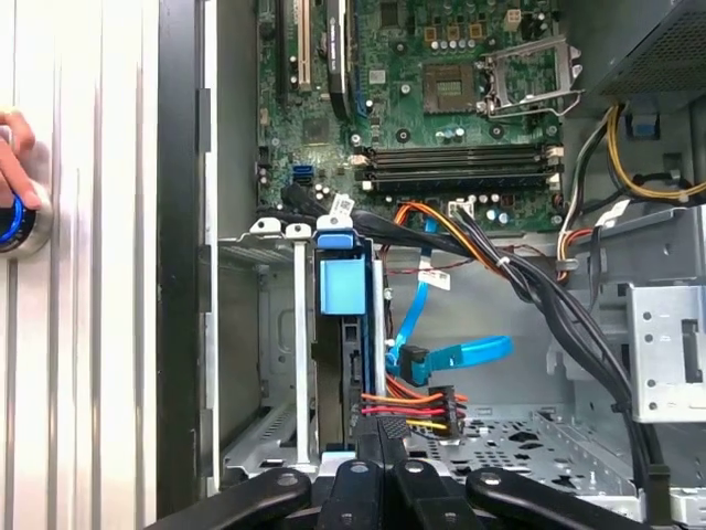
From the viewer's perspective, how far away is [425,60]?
0.358 metres

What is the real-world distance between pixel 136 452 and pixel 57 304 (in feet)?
0.488

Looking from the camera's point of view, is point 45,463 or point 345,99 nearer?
point 345,99

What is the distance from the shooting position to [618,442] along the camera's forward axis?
0.921ft

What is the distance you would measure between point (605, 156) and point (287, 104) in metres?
0.262

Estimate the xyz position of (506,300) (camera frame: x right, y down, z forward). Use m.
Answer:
(0.129, 0.025, 0.361)

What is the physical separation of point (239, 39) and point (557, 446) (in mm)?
366

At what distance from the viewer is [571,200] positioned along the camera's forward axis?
0.337m

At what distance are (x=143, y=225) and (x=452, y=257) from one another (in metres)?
0.270

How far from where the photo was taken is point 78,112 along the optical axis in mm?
398

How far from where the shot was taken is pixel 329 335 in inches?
8.43

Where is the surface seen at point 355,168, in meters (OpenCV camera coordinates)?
(0.004, -0.082, 0.356)

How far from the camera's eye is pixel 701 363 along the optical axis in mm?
193

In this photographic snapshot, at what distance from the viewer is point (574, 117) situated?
1.166ft

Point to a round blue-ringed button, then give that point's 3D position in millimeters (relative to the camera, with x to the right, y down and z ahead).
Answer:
(17, 228), at (-283, -36, 368)

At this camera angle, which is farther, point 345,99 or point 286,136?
point 286,136

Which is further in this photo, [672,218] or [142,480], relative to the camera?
[142,480]

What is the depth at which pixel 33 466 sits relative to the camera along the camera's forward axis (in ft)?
1.249

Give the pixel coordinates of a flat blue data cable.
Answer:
[472, 353]
